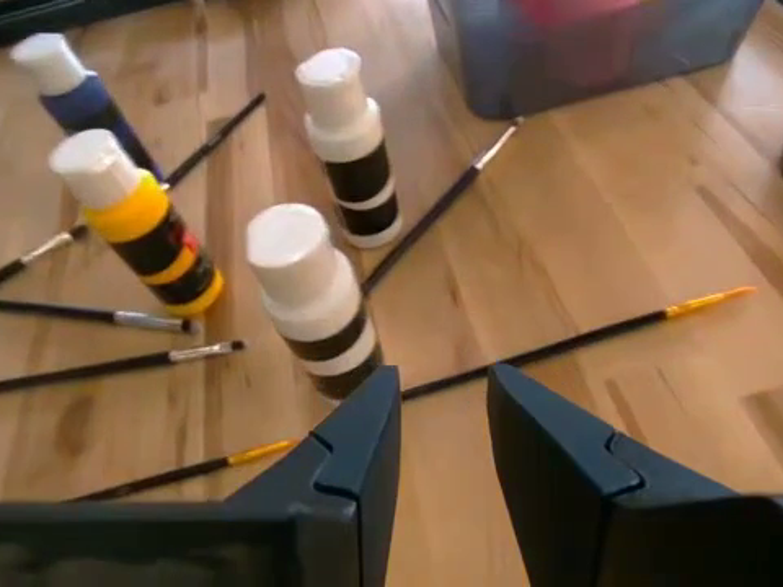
**Measuring horizontal pixel position from the image's left edge, is the white-capped small bottle at 343,119 farther from that edge than the white cap at 41,54?**
yes

**Panning which way, left or right, would be sensible if you want the white cap at 41,54 centred in the shot?**
left

